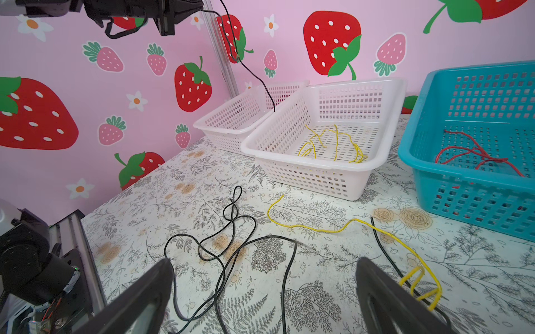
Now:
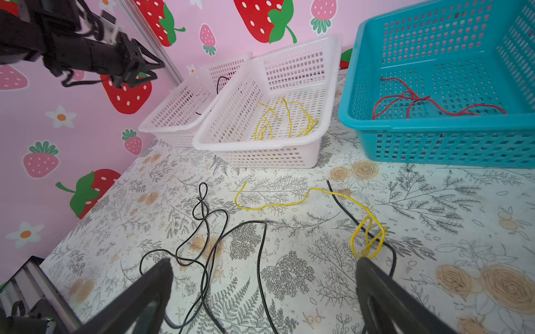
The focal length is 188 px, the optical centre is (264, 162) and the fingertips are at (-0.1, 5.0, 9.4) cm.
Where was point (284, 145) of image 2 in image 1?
[333, 168]
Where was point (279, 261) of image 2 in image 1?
[303, 287]
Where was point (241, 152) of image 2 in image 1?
[284, 166]
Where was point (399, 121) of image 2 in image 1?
[474, 171]
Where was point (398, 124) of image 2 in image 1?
[471, 174]
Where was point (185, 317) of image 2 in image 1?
[194, 312]
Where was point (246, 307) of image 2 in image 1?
[258, 325]
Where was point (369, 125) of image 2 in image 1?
[434, 168]
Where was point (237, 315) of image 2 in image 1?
[247, 329]
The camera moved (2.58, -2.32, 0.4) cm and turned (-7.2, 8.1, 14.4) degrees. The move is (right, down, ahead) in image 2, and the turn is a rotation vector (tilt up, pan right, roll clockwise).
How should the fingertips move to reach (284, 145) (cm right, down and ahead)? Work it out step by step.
In image 1: (333, 168)
Lens distortion: small
Corrected for the turn = (333, 168) rotated by (7.2, -8.1, -14.4) degrees = (301, 131)
Parallax in x = 301 - 284 = 17 px
Pixels from centre = 301 - 264 = 37 px
Depth = (focal length · move right - pixels from centre · move ahead) / parallax = (188 · 2.58 - 37 · 0.4) / 17 = (485.04 - 14.8) / 17 = 470.24 / 17 = 27.7 cm
Right of the camera ≈ 3.0 cm
Down from the camera ≈ -2.3 cm
Offset = (right, down, depth) - fingertips = (3.0, -2.3, 27.7) - (-0.1, 5.0, 9.4) = (3.1, -7.3, 18.3) cm
Between the fingers? no
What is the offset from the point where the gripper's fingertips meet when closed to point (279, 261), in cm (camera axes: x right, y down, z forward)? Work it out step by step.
In image 1: (303, 287)
Lens distortion: small, but non-square pixels can throw off triangulation
Depth ≈ 27.1 cm
Right of the camera ≈ 2.3 cm
Down from the camera ≈ 13.4 cm
Offset = (right, down, depth) - fingertips = (2.3, 13.4, 27.1) - (-0.1, 5.0, 9.4) = (2.4, 8.4, 17.7) cm
Between the fingers? no
